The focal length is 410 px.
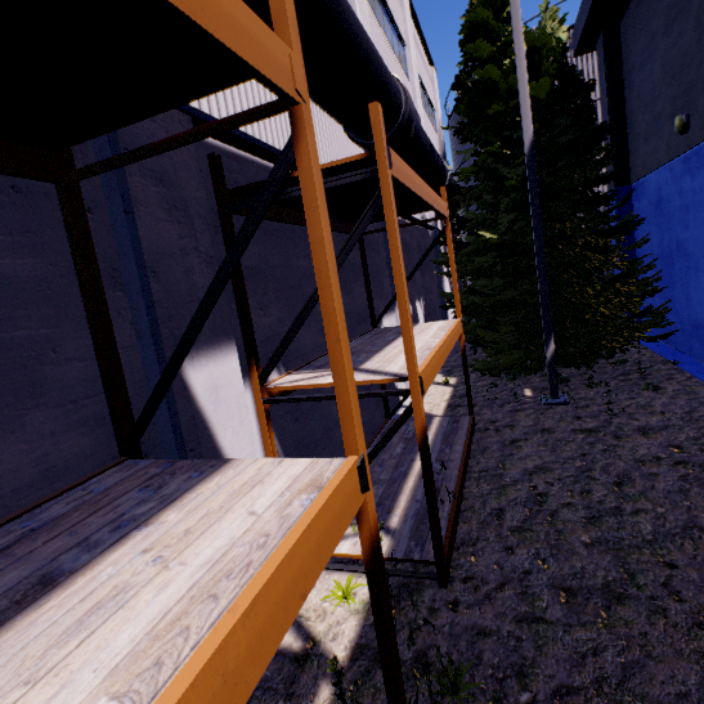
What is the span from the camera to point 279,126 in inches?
231

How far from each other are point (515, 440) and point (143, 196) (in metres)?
6.87

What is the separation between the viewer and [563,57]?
375 inches

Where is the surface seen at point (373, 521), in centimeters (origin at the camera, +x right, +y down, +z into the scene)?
(14, 102, 254)

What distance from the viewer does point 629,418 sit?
7.56 meters

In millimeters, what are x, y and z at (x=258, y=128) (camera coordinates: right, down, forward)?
(-1227, -2947, 5324)

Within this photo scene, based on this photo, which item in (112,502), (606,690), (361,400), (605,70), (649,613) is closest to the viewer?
(112,502)

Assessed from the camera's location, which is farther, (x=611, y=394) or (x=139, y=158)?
(x=611, y=394)

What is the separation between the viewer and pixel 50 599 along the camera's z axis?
164 cm

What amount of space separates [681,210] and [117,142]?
12.2m

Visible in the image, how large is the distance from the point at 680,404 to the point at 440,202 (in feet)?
19.8

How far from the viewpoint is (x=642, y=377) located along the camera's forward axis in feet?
31.6

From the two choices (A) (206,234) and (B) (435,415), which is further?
(B) (435,415)

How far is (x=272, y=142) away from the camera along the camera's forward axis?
5.63m

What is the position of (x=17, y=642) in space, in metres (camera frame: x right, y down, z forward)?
(-1.11, 0.96, 1.45)

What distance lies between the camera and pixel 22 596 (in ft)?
5.54

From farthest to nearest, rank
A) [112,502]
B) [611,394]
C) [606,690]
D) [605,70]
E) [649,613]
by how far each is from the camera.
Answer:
[605,70] → [611,394] → [649,613] → [606,690] → [112,502]

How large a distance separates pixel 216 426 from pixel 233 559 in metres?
2.30

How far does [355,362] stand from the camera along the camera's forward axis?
5.36 m

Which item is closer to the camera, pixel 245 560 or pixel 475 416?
pixel 245 560

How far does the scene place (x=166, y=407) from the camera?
134 inches

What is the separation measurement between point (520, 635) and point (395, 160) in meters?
4.53

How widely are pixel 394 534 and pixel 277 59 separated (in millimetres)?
4824
